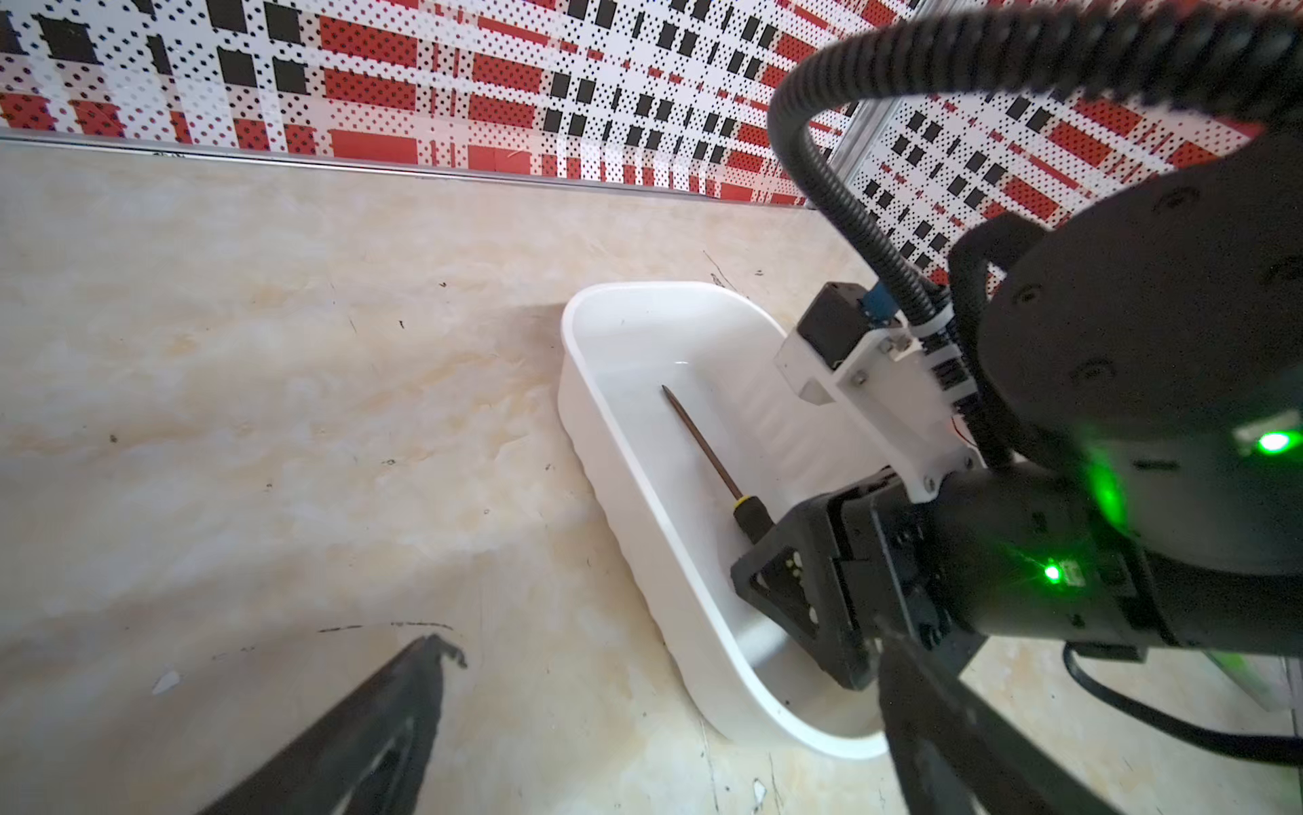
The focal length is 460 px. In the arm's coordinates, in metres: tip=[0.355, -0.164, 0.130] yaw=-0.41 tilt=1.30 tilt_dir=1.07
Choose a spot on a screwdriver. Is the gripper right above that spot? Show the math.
Screwdriver: at (753, 519)
Going straight down, the gripper lands at: (553, 786)
Error right in the image ≈ 0.096 m
Error up in the image ≈ 0.119 m
Image right, in the arm's axes = (cos(yaw), sin(yaw)) = (cos(-0.41), sin(-0.41)) = (0.917, -0.399)
Image up, in the arm's axes = (-sin(yaw), cos(yaw)) = (0.399, 0.917)
Move = error right × image right + error up × image up = 0.096 × (0.917, -0.399) + 0.119 × (0.399, 0.917) = (0.136, 0.071) m
New position = tip + move = (0.355, -0.164) + (0.136, 0.071) = (0.491, -0.093) m
Distance to move = √(0.136² + 0.071²) = 0.153 m
Lined up (within 0.02 m)? 0.153 ≥ 0.02, so no
